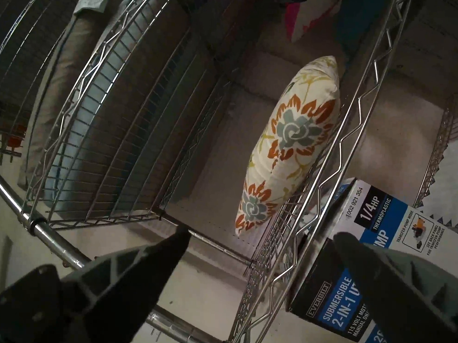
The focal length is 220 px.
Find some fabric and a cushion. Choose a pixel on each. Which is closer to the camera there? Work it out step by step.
Fabric: at (72, 52), depth ≈ 33.8 cm
Cushion: at (296, 133), depth ≈ 29.1 cm
Compare the depths: 29.1 < 33.8
Closer to the camera: cushion
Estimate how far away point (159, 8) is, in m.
0.34
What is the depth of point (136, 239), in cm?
76.3
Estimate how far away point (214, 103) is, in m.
0.75
